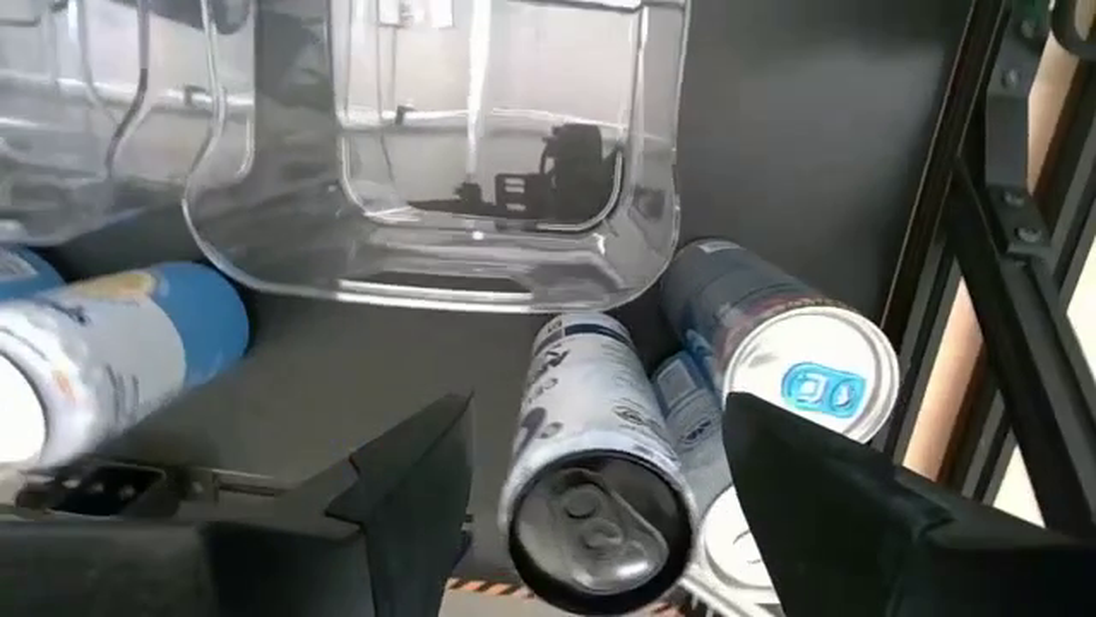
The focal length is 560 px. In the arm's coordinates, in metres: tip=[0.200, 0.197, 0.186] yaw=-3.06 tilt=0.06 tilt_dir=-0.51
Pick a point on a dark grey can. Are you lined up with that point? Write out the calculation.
Dark grey can: at (596, 472)
Where the gripper would land: (588, 227)
Offset right in the image ≈ 0.001 m
Offset up in the image ≈ -0.042 m
Image right, in the arm's axes = (cos(yaw), sin(yaw)) = (cos(-3.06), sin(-3.06)) = (-0.997, -0.082)
Image up, in the arm's axes = (-sin(yaw), cos(yaw)) = (0.082, -0.997)
Move = offset right * image right + offset up * image up = 0.001 * (-0.997, -0.082) + (-0.042) * (0.082, -0.997) = (-0.004, 0.042) m
New position = tip + move = (0.200, 0.197) + (-0.004, 0.042) = (0.196, 0.239) m
Length of the move = sqrt((-0.004)^2 + 0.042^2) = 0.042 m
Lined up (within 0.02 m)? 0.042 >= 0.02, so no
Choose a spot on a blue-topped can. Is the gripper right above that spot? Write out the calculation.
Blue-topped can: at (805, 350)
Where the gripper would land: (588, 227)
Offset right in the image ≈ 0.064 m
Offset up in the image ≈ -0.013 m
Image right, in the arm's axes = (cos(yaw), sin(yaw)) = (cos(-3.06), sin(-3.06)) = (-0.997, -0.082)
Image up, in the arm's axes = (-sin(yaw), cos(yaw)) = (0.082, -0.997)
Move = offset right * image right + offset up * image up = 0.064 * (-0.997, -0.082) + (-0.013) * (0.082, -0.997) = (-0.065, 0.008) m
New position = tip + move = (0.200, 0.197) + (-0.065, 0.008) = (0.135, 0.205) m
Length of the move = sqrt((-0.065)^2 + 0.008^2) = 0.065 m
Lined up (within 0.02 m)? 0.065 >= 0.02, so no
